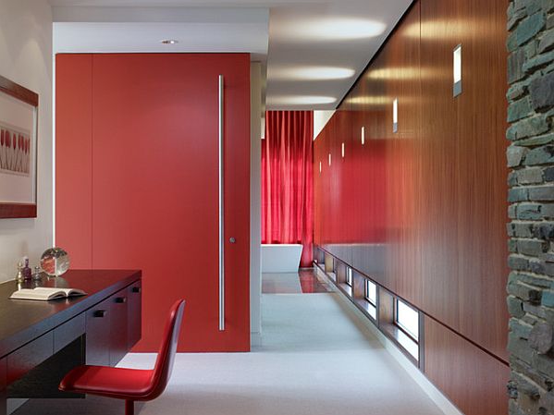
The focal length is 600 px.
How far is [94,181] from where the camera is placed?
16.8 ft

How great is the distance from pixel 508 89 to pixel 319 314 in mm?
4980

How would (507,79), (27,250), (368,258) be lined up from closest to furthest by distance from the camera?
(507,79) < (27,250) < (368,258)

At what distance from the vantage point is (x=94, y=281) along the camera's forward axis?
344 centimetres

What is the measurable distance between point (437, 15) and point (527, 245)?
1979 millimetres

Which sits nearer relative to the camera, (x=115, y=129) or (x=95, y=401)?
(x=95, y=401)

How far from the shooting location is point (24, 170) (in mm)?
3540

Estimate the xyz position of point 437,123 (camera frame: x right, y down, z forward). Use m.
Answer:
(1.01, -0.53, 3.78)

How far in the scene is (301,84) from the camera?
281 inches

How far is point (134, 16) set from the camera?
425cm

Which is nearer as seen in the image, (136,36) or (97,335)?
(97,335)

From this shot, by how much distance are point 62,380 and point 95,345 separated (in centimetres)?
29

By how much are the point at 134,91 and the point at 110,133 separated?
0.41 m

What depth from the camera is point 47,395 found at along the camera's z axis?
3103 millimetres

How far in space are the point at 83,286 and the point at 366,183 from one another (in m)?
3.69

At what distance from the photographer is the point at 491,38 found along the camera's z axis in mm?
2884

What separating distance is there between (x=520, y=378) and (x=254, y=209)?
342 cm

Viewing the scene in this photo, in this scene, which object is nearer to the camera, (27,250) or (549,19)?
(549,19)

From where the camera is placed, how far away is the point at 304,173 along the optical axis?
13032 millimetres

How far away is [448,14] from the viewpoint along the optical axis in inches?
139

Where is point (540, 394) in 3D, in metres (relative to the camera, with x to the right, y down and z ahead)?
(0.96, 0.68, 2.18)

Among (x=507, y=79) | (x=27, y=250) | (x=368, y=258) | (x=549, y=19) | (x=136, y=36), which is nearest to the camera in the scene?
(x=549, y=19)

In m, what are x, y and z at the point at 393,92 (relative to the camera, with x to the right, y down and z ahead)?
(0.97, -0.96, 5.01)
